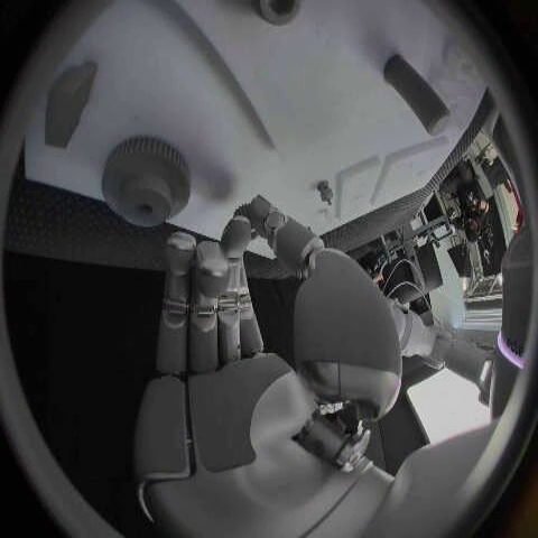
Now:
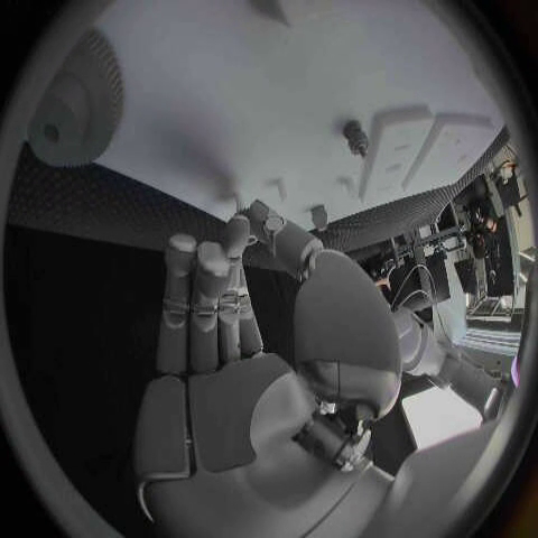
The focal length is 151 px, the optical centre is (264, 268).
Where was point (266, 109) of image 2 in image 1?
[269, 187]
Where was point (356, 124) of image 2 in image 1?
[325, 183]
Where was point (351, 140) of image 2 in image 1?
[322, 193]
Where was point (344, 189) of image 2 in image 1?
[324, 216]
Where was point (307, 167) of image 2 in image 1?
[295, 209]
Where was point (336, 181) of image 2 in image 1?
[317, 211]
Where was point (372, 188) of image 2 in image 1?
[345, 211]
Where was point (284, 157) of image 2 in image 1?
[280, 206]
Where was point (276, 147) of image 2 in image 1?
[275, 203]
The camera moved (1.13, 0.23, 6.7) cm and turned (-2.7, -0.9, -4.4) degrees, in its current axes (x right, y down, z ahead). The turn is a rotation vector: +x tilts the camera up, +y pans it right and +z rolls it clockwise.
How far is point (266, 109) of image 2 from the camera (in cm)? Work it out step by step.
Match in image 1: (269, 187)
Lens distortion: too large to triangulate
Estimated depth ~ 6.5 cm
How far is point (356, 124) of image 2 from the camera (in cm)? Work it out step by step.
Match in image 1: (325, 183)
Lens distortion: too large to triangulate
Estimated depth ~ 7.4 cm
